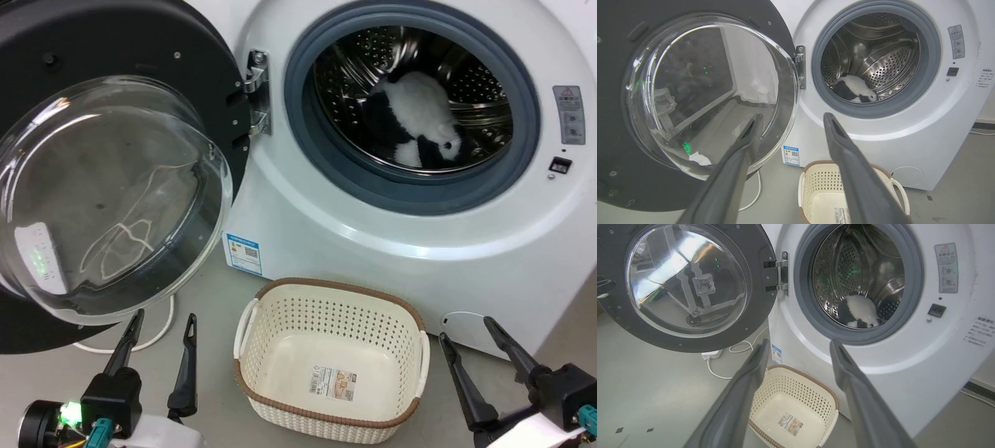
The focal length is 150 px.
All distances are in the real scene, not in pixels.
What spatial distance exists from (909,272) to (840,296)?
0.42 m

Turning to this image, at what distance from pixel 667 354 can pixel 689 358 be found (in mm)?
171

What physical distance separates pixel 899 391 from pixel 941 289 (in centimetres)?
25.0

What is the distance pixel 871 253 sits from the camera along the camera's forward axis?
64.1 centimetres

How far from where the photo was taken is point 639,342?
99.9cm

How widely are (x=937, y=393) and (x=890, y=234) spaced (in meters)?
0.34

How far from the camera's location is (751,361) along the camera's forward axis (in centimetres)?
8.8

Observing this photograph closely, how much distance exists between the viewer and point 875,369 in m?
0.41

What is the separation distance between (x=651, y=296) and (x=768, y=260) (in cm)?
31.6

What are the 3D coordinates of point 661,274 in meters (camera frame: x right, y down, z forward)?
(-0.313, -0.144, 0.343)

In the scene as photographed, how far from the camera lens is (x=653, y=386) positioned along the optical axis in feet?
2.32

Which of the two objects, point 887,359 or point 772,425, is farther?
point 772,425

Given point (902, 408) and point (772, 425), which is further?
point (772, 425)

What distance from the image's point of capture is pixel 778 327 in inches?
25.12

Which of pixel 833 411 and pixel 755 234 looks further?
pixel 833 411

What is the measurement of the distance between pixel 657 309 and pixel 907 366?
61.3cm

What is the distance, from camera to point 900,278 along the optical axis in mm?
600

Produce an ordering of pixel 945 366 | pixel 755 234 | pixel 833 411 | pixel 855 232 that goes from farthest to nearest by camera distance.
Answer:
pixel 855 232 → pixel 833 411 → pixel 755 234 → pixel 945 366

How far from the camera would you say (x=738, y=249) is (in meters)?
0.40

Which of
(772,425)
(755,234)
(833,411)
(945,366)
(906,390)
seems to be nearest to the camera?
(945,366)

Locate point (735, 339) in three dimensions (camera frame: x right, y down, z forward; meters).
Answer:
(-0.213, 0.014, 0.546)

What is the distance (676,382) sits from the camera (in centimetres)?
73.5

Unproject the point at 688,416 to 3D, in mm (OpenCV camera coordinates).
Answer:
(-425, 326, 588)
